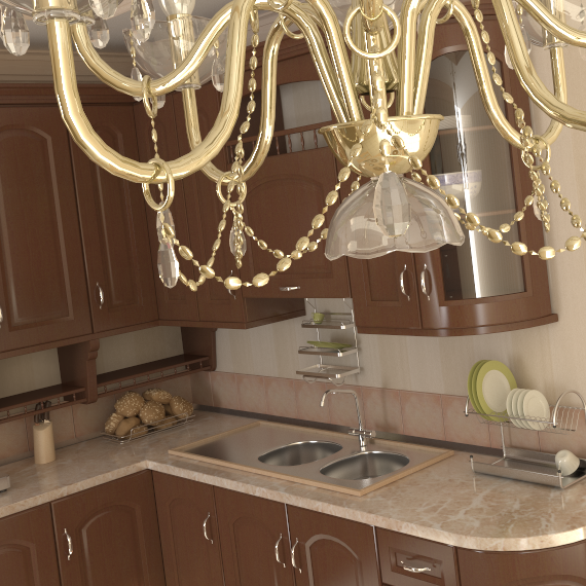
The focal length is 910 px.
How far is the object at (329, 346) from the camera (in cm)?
346.7
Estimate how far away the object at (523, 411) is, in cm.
278.6
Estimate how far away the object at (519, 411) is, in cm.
280.1
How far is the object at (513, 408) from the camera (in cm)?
281.6
